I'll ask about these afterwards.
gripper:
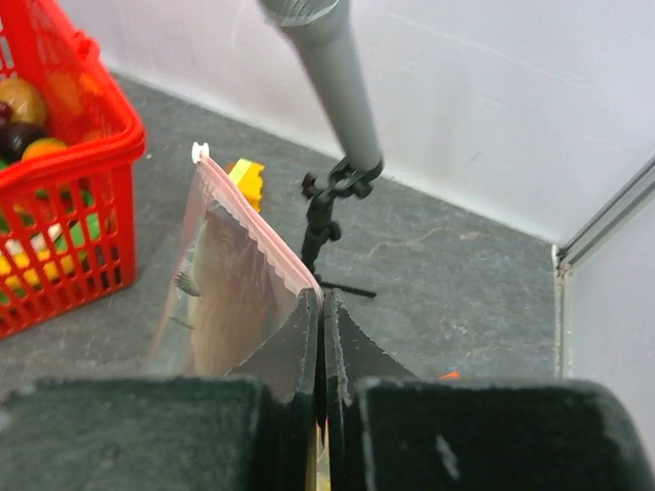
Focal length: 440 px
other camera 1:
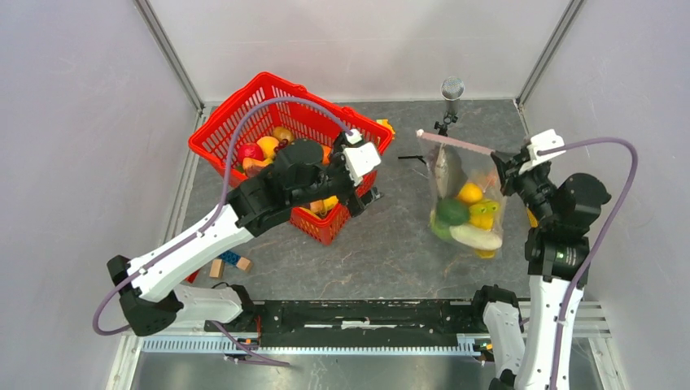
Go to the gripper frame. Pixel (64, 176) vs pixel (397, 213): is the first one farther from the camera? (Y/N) N
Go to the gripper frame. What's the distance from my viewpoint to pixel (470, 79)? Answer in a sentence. The range from the camera to pixel (470, 79) is 60.3 centimeters.
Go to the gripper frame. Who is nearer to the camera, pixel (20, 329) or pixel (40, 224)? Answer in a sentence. For pixel (20, 329) versus pixel (40, 224), closer to the camera is pixel (40, 224).
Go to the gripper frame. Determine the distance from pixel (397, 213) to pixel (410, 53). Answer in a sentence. A string stretched from pixel (397, 213) to pixel (410, 53) would measure 22.8 centimeters.
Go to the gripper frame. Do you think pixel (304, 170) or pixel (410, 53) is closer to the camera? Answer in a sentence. Looking at pixel (304, 170) and pixel (410, 53), what sits nearer the lens is pixel (410, 53).
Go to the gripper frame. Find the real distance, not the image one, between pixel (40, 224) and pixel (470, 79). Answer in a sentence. A string stretched from pixel (40, 224) to pixel (470, 79) would measure 53.7 centimeters.
